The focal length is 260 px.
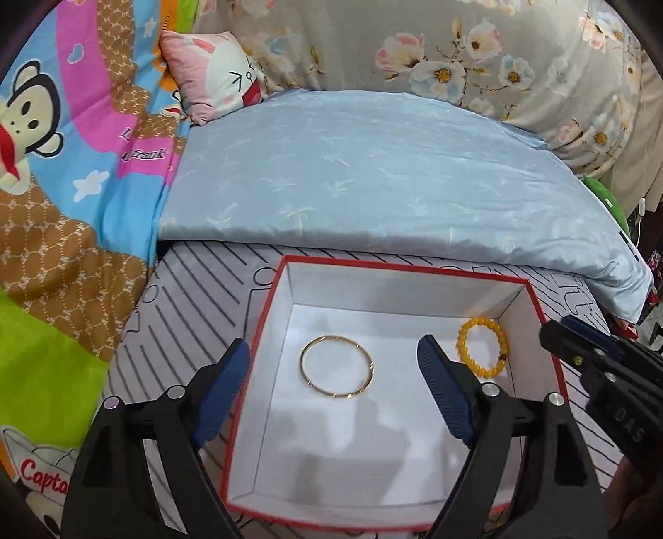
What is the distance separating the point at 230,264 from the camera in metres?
0.28

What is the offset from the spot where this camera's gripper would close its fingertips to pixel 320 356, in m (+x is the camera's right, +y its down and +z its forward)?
(-0.009, 0.039, 0.076)

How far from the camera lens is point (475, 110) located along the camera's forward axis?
2.527 ft

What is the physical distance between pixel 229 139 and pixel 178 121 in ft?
0.45

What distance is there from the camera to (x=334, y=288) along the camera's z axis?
0.22 metres

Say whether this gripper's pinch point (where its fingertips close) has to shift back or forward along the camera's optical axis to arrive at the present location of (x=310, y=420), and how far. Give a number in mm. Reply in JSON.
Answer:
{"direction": "forward", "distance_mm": 38}

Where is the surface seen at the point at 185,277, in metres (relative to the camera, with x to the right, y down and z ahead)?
(-0.168, 0.010, 0.258)

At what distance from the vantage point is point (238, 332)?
0.716 feet

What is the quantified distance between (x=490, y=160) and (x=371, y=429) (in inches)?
23.87

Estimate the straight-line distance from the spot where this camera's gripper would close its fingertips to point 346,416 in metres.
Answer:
0.09

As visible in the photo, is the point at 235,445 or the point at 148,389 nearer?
the point at 235,445

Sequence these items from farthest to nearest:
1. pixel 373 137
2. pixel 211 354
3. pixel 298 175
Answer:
pixel 373 137, pixel 298 175, pixel 211 354

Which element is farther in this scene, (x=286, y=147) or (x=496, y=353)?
(x=286, y=147)

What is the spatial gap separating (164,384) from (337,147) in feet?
1.43

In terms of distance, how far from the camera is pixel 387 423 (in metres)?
0.17

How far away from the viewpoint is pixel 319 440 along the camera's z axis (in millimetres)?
158

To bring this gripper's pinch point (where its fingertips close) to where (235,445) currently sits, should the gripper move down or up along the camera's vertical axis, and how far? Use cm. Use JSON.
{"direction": "down", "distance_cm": 5.8}

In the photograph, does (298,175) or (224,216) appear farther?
(298,175)

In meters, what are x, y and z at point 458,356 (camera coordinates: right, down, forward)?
(0.118, 0.080, 0.206)

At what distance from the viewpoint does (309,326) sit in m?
0.23

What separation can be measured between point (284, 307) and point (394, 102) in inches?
33.02

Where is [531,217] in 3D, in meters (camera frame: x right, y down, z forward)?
(0.333, -0.086, 0.324)

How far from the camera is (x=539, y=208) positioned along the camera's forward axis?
1.165 ft

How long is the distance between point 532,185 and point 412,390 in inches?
21.62

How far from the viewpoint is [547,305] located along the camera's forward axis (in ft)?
0.79

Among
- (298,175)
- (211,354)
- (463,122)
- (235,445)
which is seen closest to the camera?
(235,445)

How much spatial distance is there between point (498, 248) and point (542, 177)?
1.630 ft
